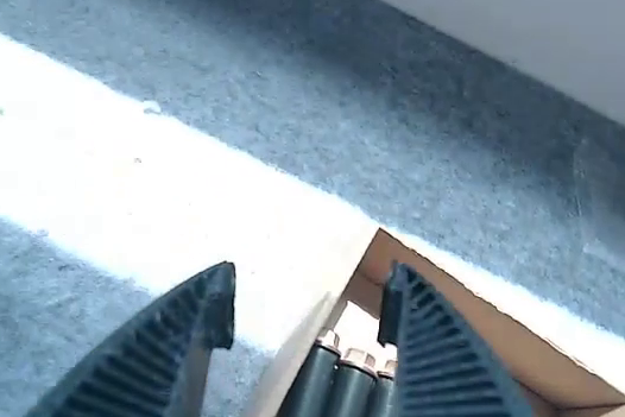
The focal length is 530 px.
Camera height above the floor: 26.1 cm.
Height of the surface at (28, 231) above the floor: 0.0 cm.
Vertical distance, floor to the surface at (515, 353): 2.4 cm.
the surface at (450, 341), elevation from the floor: 16.5 cm.
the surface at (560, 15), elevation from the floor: 5.4 cm.
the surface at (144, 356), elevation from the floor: 16.8 cm.
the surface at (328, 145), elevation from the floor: 0.0 cm.
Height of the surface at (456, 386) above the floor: 17.2 cm.
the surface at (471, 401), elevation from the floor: 17.3 cm.
